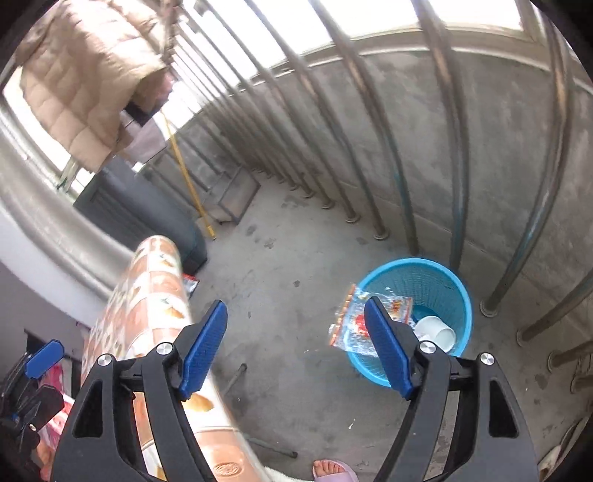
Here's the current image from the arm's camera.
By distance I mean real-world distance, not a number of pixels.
The estimated distance from the spot at pixel (384, 322) to the spot at pixel (265, 427) is 0.745 metres.
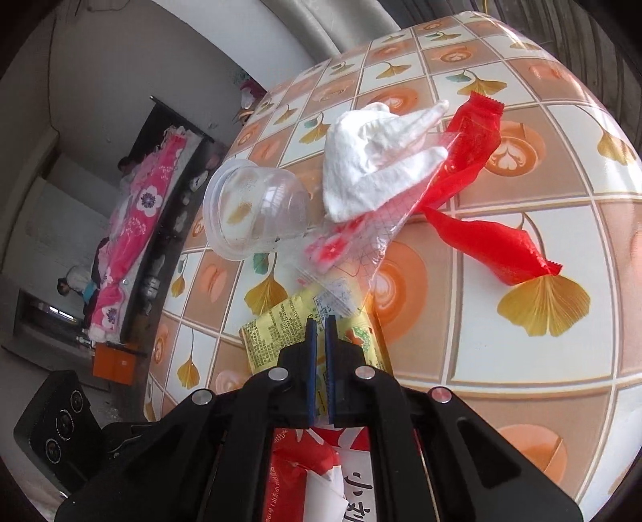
The estimated distance from the spot at pixel (177, 82) to the spot at pixel (165, 143) is 0.624 metres.
